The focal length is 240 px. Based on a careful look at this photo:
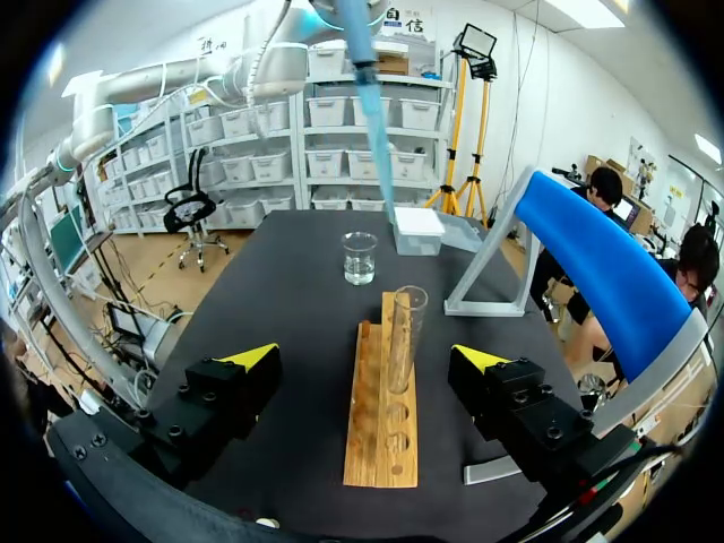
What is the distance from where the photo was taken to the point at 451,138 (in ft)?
4.963

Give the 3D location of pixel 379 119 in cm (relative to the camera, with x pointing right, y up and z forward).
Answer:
(0.5, 5.4, 7.8)

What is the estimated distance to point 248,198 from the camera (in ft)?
6.574

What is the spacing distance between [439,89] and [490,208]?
1.375 meters

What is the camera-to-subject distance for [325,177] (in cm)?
180.1

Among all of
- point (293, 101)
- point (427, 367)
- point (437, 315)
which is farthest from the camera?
point (293, 101)

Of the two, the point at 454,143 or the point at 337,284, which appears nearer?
the point at 337,284

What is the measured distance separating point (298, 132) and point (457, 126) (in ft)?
3.867

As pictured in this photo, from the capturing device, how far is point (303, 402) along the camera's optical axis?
0.268m

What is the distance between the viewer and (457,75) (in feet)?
4.023

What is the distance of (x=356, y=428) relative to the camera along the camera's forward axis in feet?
0.759

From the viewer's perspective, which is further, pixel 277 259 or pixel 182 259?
pixel 182 259

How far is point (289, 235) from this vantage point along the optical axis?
61.5 centimetres

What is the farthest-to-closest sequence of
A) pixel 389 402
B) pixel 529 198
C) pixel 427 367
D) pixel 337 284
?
pixel 337 284 → pixel 427 367 → pixel 529 198 → pixel 389 402

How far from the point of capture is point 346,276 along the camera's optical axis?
0.467 meters

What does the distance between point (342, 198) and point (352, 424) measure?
196.8 centimetres

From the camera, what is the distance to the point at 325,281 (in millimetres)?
469

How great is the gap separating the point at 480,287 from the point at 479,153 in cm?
167.8

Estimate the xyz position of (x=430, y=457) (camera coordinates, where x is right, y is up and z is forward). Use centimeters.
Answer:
(7.5, -22.8, 20.5)

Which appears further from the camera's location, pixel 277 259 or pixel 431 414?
pixel 277 259

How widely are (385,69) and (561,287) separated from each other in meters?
2.347

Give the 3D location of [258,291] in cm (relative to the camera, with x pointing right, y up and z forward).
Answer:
(-21.3, -5.4, 43.7)

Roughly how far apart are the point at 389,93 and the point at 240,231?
6.477 ft
